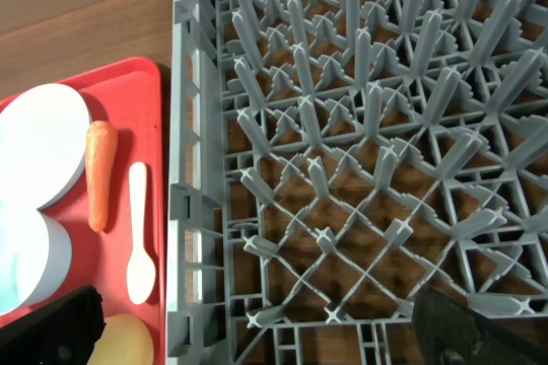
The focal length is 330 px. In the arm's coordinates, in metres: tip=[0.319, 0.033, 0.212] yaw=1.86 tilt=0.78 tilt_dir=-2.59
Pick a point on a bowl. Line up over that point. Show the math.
Bowl: pixel (6, 268)
Going straight down, the gripper lands at: (317, 294)
Offset right in the image: about -0.366 m
Offset up in the image: about 0.024 m
Image right, in the arm's axes = (cos(yaw), sin(yaw)) = (cos(1.86), sin(1.86)) = (-0.285, 0.958)
Image up, in the arm's axes = (-sin(yaw), cos(yaw)) = (-0.958, -0.285)
Move = offset right * image right + offset up * image up = -0.366 * (-0.285, 0.958) + 0.024 * (-0.958, -0.285) = (0.081, -0.357) m
Goal = tip + move = (0.319, 0.033) + (0.081, -0.357) = (0.400, -0.324) m
Length of the move = sqrt(0.081^2 + (-0.357)^2) = 0.366 m
Lined up before moving (within 0.02 m)? 0.366 >= 0.02, so no
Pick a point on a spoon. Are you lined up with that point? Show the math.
Spoon: pixel (140, 238)
Going straight down, the gripper lands at: (317, 294)
Offset right in the image: about -0.185 m
Offset up in the image: about 0.054 m
Image right, in the arm's axes = (cos(yaw), sin(yaw)) = (cos(1.86), sin(1.86)) = (-0.285, 0.958)
Image up, in the arm's axes = (-sin(yaw), cos(yaw)) = (-0.958, -0.285)
Move = offset right * image right + offset up * image up = -0.185 * (-0.285, 0.958) + 0.054 * (-0.958, -0.285) = (0.001, -0.193) m
Goal = tip + move = (0.319, 0.033) + (0.001, -0.193) = (0.320, -0.160) m
Length of the move = sqrt(0.001^2 + (-0.193)^2) = 0.193 m
Lined up (within 0.02 m)? 0.193 >= 0.02, so no
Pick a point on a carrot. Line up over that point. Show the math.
Carrot: pixel (99, 172)
Going straight down, the gripper lands at: (317, 294)
Offset right in the image: about -0.241 m
Offset up in the image: about 0.130 m
Image right, in the arm's axes = (cos(yaw), sin(yaw)) = (cos(1.86), sin(1.86)) = (-0.285, 0.958)
Image up, in the arm's axes = (-sin(yaw), cos(yaw)) = (-0.958, -0.285)
Move = offset right * image right + offset up * image up = -0.241 * (-0.285, 0.958) + 0.130 * (-0.958, -0.285) = (-0.056, -0.268) m
Goal = tip + move = (0.319, 0.033) + (-0.056, -0.268) = (0.263, -0.235) m
Length of the move = sqrt((-0.056)^2 + (-0.268)^2) = 0.274 m
Lined up before moving (within 0.02 m)? 0.274 >= 0.02, so no
